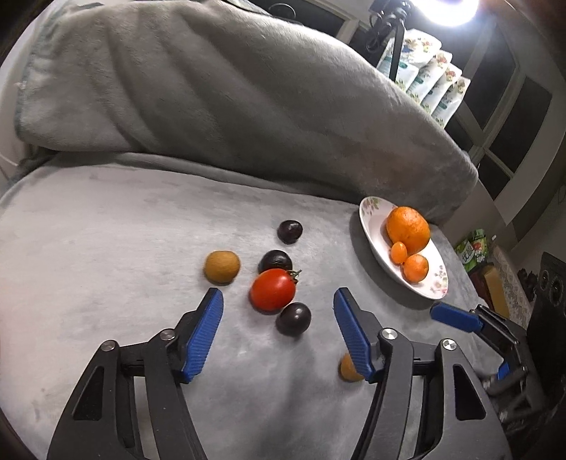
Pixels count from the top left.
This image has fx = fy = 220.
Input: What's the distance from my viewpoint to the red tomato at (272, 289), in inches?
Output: 5.9 inches
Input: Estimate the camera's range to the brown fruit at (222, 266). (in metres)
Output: 0.151 metres
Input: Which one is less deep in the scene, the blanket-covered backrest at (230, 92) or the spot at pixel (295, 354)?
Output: the spot at pixel (295, 354)
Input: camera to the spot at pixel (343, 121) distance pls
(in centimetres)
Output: 21.1 centimetres
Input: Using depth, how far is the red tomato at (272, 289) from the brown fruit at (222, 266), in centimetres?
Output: 4.0 centimetres
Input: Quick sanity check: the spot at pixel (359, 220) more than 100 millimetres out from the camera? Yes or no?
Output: yes
